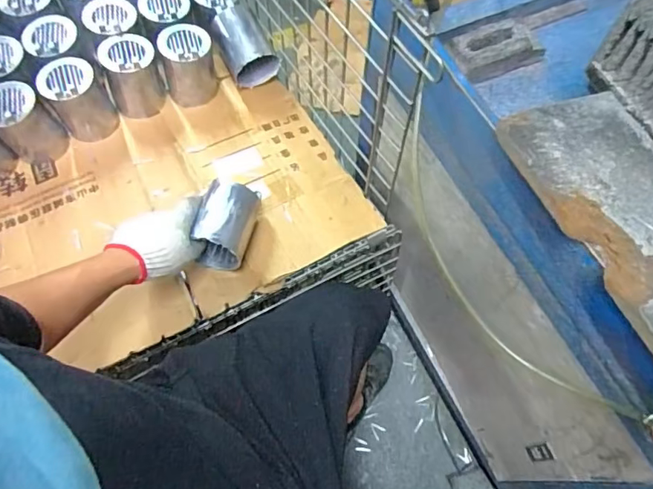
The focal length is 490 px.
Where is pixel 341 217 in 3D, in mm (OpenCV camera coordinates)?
(26, -45, 832)

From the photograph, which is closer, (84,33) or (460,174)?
(460,174)

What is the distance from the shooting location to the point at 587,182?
1.613 feet

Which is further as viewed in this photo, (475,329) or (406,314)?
(406,314)

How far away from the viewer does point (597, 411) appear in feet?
1.861

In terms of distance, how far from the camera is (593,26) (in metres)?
0.800

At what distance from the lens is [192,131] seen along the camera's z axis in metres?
0.894

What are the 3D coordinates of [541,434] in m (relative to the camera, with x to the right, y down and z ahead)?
(0.332, 0.293, 0.742)

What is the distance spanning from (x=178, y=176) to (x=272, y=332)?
0.348m

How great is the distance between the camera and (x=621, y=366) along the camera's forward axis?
0.493 meters

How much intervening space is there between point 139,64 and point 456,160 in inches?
21.51

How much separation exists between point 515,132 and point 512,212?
0.102m

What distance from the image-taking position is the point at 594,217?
1.543 ft

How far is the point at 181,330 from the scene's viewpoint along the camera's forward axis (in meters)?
0.737

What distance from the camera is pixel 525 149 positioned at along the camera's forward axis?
0.500m

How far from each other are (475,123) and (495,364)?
1.455 feet

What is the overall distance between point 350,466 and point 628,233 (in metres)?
0.878

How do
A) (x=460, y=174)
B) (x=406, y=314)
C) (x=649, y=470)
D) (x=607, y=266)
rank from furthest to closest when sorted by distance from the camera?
(x=406, y=314)
(x=460, y=174)
(x=649, y=470)
(x=607, y=266)

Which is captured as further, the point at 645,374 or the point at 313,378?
the point at 313,378

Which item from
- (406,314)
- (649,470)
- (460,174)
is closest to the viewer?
(649,470)

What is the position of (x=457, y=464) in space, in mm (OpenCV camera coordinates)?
(302, 510, 1117)

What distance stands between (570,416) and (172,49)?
2.728ft

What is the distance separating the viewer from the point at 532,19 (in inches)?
31.02
